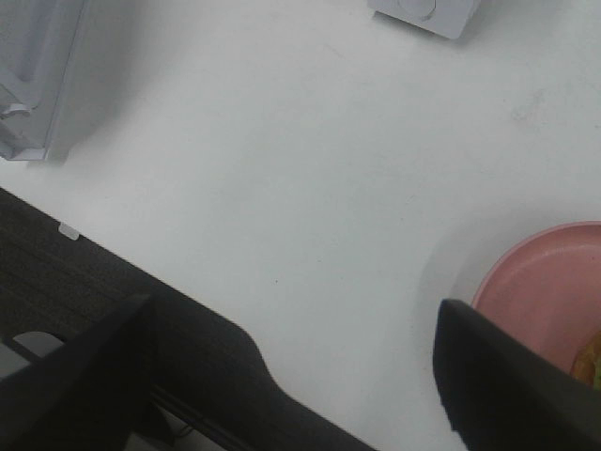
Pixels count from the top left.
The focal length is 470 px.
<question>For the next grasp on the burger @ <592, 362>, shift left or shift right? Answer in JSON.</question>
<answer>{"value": "right"}</answer>
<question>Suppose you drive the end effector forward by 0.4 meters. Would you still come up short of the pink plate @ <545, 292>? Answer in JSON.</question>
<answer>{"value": false}</answer>
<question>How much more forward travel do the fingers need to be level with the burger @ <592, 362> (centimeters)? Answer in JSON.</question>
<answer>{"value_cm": 15.2}</answer>
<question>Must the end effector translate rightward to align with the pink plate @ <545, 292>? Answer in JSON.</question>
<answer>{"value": true}</answer>
